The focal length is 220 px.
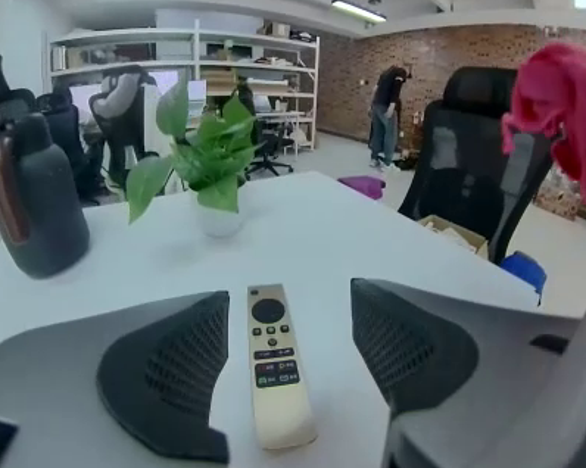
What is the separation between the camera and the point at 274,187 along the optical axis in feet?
1.79

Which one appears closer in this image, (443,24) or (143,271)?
(143,271)

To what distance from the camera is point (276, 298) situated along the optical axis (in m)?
0.27

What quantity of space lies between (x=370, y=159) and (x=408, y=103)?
1475 mm

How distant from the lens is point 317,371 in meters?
0.20

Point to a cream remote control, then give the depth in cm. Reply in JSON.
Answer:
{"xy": [274, 371], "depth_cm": 19.9}

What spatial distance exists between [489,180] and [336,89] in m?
5.24

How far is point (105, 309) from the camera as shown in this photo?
0.23m

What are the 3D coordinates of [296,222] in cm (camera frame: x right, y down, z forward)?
(0.7, -2.0, 41.6)

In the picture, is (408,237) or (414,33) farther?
(414,33)

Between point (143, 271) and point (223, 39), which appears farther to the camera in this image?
point (223, 39)

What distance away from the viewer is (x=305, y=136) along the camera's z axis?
3.60 meters

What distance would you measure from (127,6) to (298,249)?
4240 millimetres

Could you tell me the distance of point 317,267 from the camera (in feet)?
1.06

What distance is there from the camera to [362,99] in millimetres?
4204

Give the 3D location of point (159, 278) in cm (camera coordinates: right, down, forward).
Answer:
(-17.7, 6.7, 28.0)

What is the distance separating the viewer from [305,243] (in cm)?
36.6

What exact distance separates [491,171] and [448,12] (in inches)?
167.10
